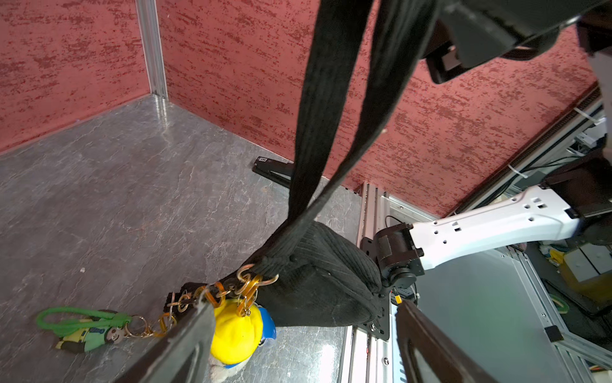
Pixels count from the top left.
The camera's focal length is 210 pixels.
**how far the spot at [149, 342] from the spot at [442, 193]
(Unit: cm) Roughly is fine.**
74 centimeters

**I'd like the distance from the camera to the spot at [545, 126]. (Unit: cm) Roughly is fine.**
48 centimeters

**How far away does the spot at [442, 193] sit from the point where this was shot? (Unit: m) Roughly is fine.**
0.64 meters

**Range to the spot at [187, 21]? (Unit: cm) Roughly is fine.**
57 centimeters

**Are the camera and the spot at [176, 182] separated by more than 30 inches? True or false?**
false

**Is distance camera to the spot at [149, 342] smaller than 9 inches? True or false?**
false

